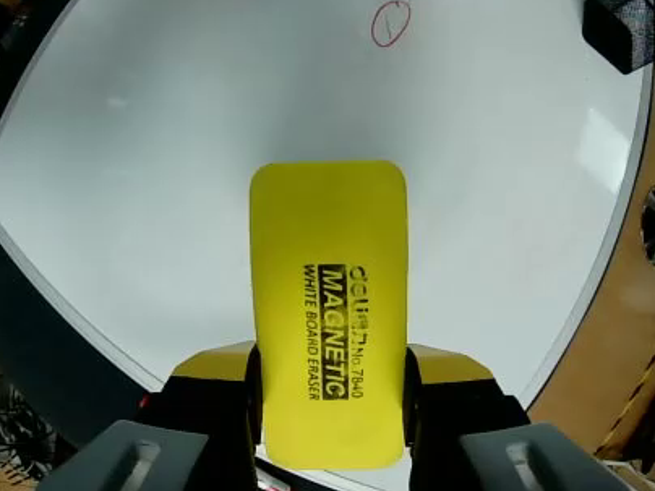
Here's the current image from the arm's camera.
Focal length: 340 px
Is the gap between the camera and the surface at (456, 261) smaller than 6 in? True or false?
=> false
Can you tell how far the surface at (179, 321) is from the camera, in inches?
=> about 9.3 in
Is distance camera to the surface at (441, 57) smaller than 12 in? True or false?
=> true
